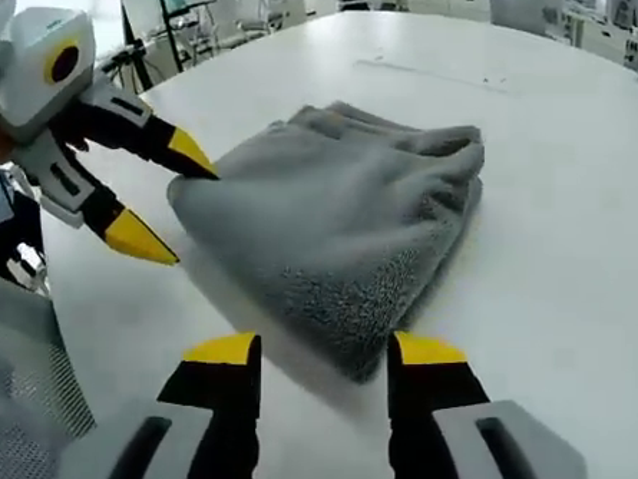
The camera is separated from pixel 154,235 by 6.6 in.
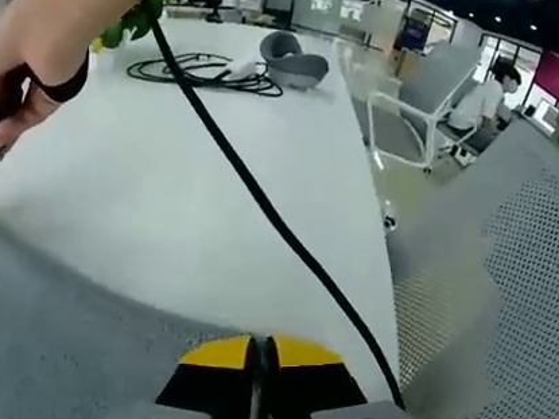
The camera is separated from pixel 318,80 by 20.5 in.
